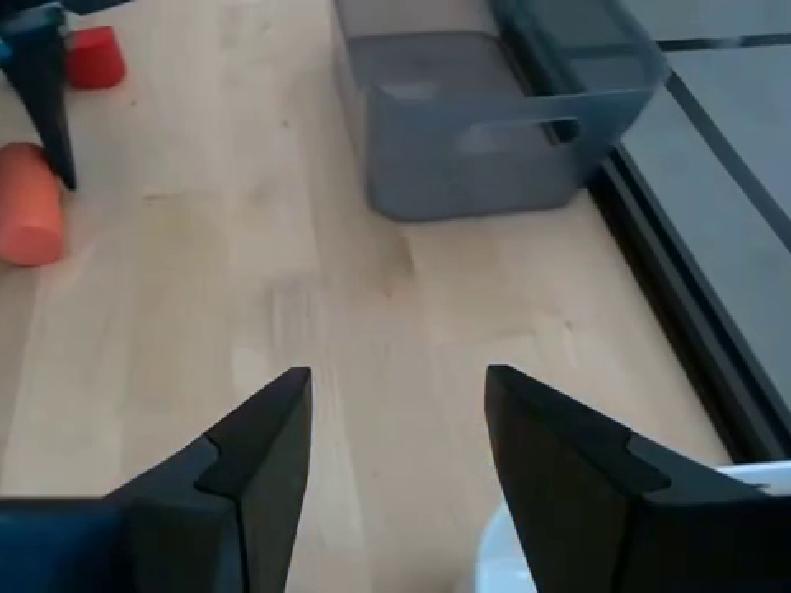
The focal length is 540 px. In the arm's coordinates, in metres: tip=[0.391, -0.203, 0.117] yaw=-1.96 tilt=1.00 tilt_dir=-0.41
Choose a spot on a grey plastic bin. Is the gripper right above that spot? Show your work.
Grey plastic bin: at (472, 140)
Spot straight below the gripper: (367, 531)
Offset right in the image ~ 0.047 m
Offset up in the image ~ 0.151 m
Image right, in the arm's axes = (cos(yaw), sin(yaw)) = (cos(-1.96), sin(-1.96)) = (-0.379, -0.925)
Image up, in the arm's axes = (-sin(yaw), cos(yaw)) = (0.925, -0.379)
Move = offset right * image right + offset up * image up = 0.047 * (-0.379, -0.925) + 0.151 * (0.925, -0.379) = (0.122, -0.101) m
New position = tip + move = (0.391, -0.203) + (0.122, -0.101) = (0.513, -0.304) m
Length of the move = sqrt(0.122**2 + (-0.101)**2) = 0.158 m
Lined up (within 0.02 m)? 0.158 >= 0.02, so no
